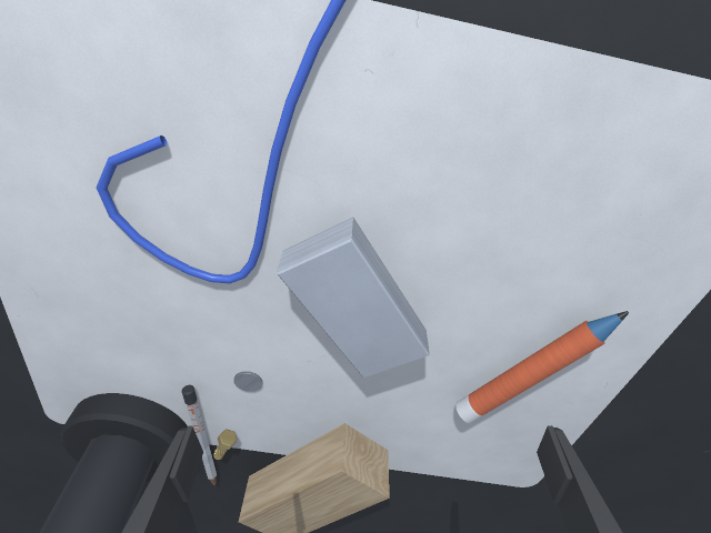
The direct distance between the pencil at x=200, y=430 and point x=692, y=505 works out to forty-three centimetres.
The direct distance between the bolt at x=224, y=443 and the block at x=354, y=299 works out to eighteen centimetres.
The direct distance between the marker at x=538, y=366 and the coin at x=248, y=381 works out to nineteen centimetres.
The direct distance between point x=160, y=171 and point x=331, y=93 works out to nine centimetres.
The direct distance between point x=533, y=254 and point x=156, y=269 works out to twenty-one centimetres.
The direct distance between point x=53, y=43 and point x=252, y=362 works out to twenty centimetres.
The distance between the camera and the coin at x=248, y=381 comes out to thirty centimetres.
